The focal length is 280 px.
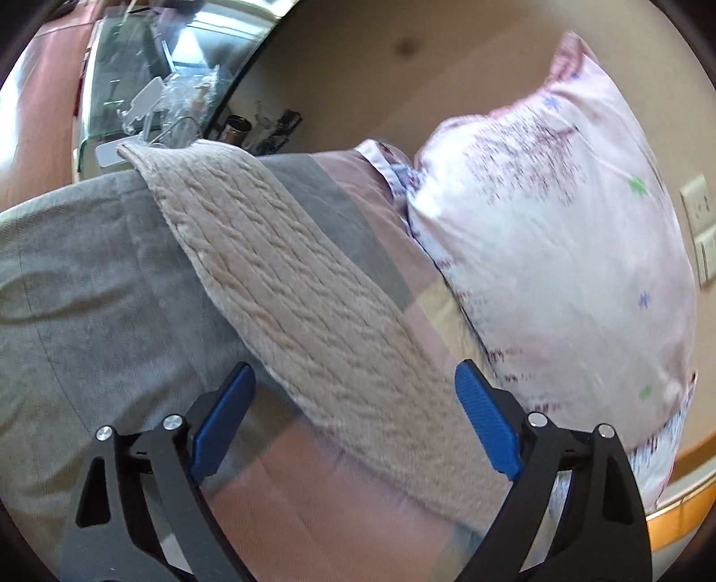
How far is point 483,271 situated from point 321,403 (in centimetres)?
20.0

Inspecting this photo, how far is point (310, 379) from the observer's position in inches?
4.41

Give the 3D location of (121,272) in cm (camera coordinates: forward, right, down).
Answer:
(8.3, -9.8, -1.0)

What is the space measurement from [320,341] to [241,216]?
0.231ft

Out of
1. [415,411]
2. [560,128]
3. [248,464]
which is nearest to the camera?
[248,464]

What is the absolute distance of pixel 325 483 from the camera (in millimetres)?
108

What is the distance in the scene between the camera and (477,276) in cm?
24.6

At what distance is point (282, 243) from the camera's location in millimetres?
131

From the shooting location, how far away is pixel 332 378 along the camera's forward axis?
11.9 centimetres

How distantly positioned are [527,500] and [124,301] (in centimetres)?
14.5

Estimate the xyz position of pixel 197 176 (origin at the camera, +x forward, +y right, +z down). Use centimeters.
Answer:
(11.1, -8.0, -6.0)

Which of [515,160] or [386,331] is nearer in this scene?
[386,331]

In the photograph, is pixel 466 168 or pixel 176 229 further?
pixel 466 168

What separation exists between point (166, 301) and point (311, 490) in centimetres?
10.4

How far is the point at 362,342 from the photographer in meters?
0.140

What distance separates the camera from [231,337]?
110mm

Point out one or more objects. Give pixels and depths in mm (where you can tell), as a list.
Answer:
- glass-topped table [119, 63]
- beige painted wall [402, 81]
- beige knit garment [304, 287]: 129 mm
- matt grey-pink woven bedcover [90, 287]
- smooth printed cotton pillow [560, 250]: 208 mm

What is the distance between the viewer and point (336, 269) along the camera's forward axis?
0.148m
